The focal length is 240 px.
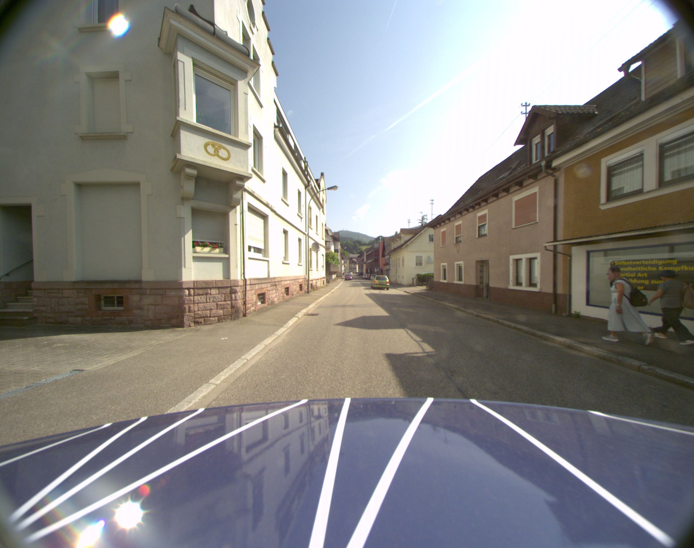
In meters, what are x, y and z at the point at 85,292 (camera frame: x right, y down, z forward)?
(-7.34, 0.45, 6.80)

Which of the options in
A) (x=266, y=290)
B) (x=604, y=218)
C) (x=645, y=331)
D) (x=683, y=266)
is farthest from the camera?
(x=266, y=290)

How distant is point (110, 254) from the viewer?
6973 mm

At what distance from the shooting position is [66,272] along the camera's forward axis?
22.5 ft

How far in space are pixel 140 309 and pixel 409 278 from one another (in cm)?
2826

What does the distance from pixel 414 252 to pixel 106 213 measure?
28.9 m

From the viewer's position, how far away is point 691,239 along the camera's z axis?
528 cm

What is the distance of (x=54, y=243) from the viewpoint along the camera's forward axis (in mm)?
6829

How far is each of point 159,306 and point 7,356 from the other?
2.59 meters

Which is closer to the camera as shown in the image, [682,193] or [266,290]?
[682,193]

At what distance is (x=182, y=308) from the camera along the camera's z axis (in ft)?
22.3

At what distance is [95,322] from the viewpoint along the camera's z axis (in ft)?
22.4

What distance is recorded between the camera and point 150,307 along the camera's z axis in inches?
267

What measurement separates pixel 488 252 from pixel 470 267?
2088 mm

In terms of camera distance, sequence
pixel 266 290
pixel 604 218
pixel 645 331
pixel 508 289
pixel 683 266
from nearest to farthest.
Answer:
pixel 645 331 → pixel 683 266 → pixel 604 218 → pixel 266 290 → pixel 508 289

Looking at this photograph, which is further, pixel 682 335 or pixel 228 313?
pixel 228 313

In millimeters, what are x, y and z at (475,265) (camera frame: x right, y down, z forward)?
(7391, -626, 14182)

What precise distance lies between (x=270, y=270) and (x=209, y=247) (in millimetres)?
3175

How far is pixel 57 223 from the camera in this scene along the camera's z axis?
6.81m

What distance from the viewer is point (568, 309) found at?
320 inches

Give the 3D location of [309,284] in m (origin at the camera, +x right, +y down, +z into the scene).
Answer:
(-2.91, 0.57, 17.99)

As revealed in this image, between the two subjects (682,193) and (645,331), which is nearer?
(645,331)

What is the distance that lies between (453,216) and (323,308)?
1077 cm
